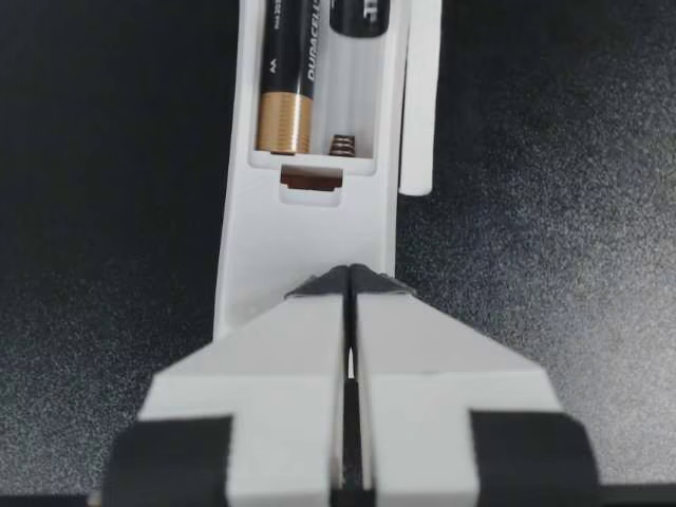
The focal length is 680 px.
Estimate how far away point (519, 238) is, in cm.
17.6
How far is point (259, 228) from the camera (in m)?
0.150
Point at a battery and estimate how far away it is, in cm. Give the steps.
Position in the image: (292, 20)
Opposite edges: (262, 74), (315, 78)
Size in pixels = √((315 − 262)² + (78 − 74)²) = 53 px
Actual size ≈ 1.2 cm
Depth = focal length × actual size ÷ size in pixels = 680 × 1.2 ÷ 53 = 15.4 cm
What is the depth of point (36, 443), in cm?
17.3
